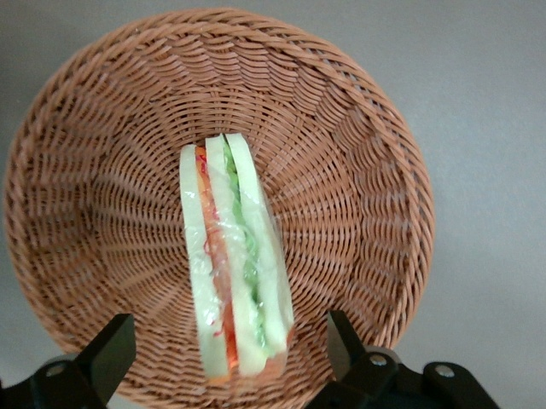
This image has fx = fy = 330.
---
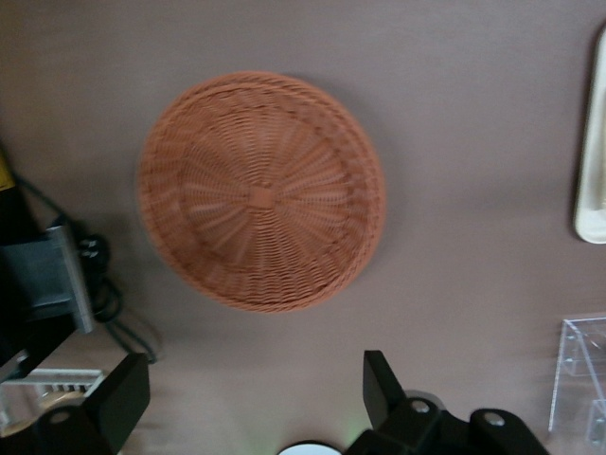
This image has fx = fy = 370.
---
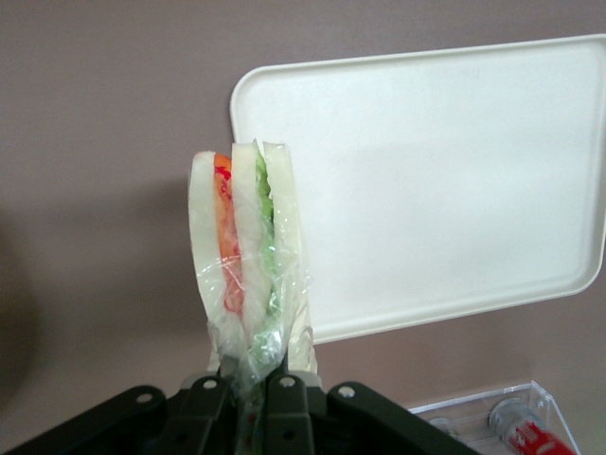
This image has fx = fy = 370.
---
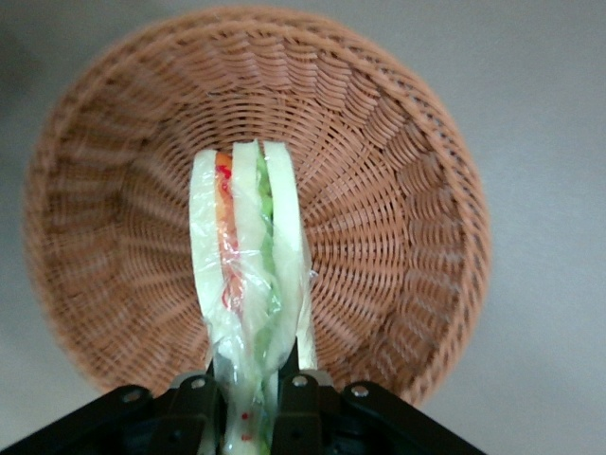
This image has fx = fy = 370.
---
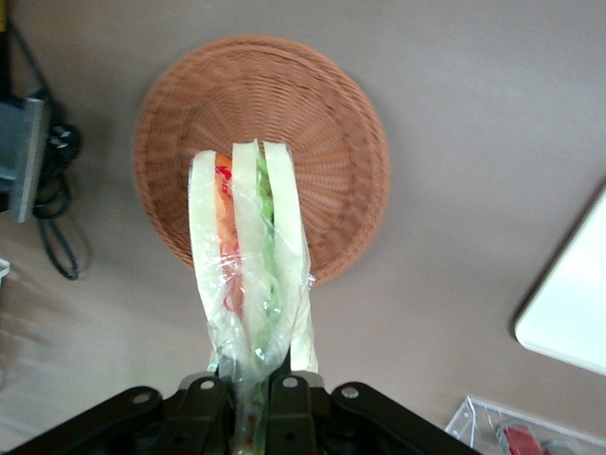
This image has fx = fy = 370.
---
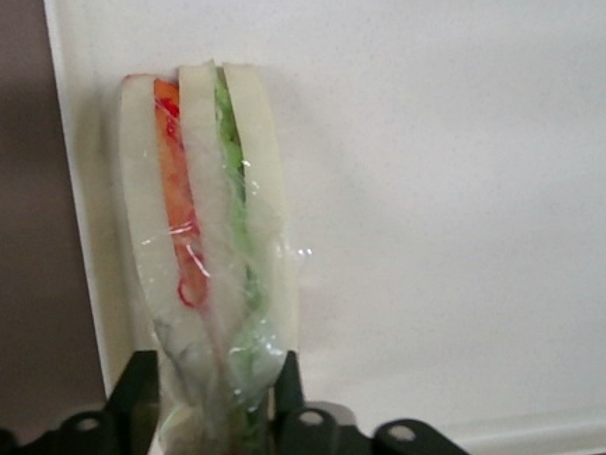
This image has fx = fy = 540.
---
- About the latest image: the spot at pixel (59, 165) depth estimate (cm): 19.7
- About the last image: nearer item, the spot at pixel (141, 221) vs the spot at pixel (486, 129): spot at pixel (141, 221)
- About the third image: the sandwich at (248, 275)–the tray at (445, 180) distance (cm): 28.9
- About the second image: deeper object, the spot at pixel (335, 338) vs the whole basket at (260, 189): spot at pixel (335, 338)
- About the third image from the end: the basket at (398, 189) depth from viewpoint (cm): 25.2
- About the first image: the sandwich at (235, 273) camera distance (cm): 17.3
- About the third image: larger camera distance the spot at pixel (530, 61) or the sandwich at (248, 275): spot at pixel (530, 61)
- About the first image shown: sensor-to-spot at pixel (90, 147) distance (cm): 24.4
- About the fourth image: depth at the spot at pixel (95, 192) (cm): 25.5
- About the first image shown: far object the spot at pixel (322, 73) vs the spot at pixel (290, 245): spot at pixel (290, 245)
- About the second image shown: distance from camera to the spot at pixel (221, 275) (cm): 50.1
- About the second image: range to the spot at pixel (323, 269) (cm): 48.5
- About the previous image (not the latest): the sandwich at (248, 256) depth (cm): 13.4
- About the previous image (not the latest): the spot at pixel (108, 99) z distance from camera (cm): 45.3
